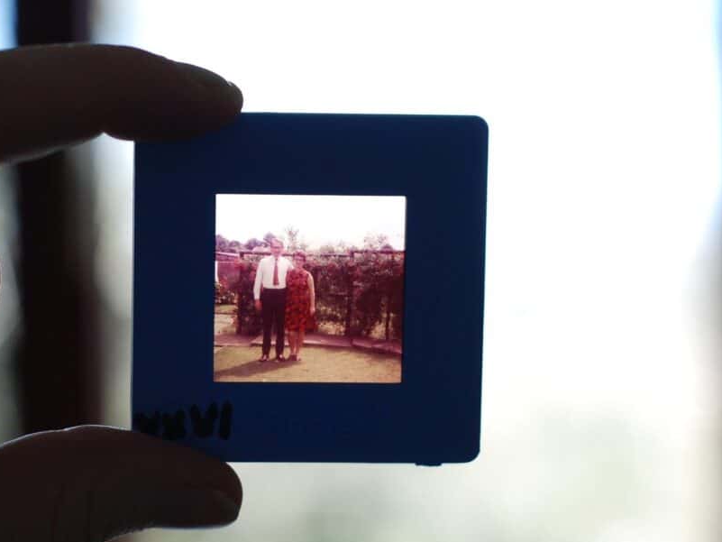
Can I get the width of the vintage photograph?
The true width of the vintage photograph is 2.7 cm.

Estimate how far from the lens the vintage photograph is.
Seen from the camera, the vintage photograph lies at a depth of 10.4 cm.

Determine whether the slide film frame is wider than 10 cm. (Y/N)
N

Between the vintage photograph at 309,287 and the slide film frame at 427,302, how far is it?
The real-world distance between the slide film frame at 427,302 and the vintage photograph at 309,287 is approximately 1.7 cm.

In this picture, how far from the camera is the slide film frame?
The camera sees the slide film frame at a depth of 10.5 cm.

